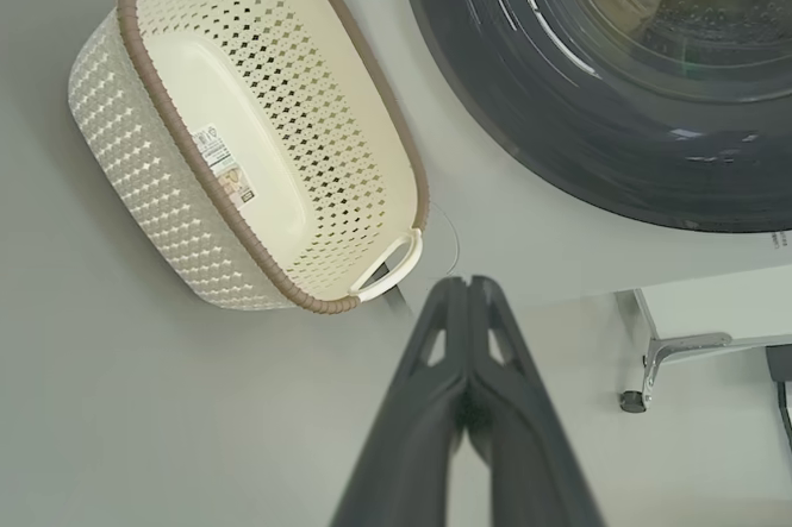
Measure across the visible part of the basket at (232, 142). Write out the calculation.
True size ~ 24.5 cm
Edge pixels: (128, 206), (373, 57)
Size in pixels = sqrt((373 - 128)**2 + (206 - 57)**2) = 287 px
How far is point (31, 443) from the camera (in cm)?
37.0
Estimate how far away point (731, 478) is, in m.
1.98
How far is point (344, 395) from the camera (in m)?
0.61
